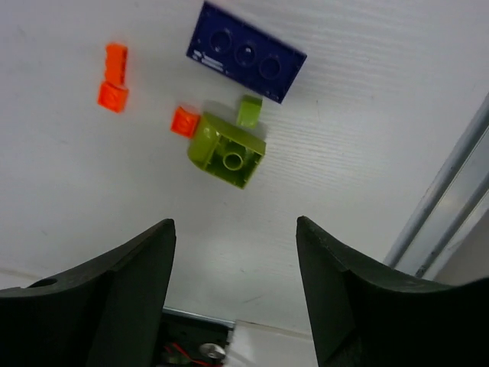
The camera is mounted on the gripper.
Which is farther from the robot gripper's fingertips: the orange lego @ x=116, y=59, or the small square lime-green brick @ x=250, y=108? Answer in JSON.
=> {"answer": "orange lego"}
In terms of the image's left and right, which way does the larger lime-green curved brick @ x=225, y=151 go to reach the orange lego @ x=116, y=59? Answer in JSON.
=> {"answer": "left"}
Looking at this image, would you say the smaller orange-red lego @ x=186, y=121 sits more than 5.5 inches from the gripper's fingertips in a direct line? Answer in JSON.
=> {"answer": false}
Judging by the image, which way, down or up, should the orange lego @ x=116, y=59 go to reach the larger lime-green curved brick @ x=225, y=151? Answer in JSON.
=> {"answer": "down"}
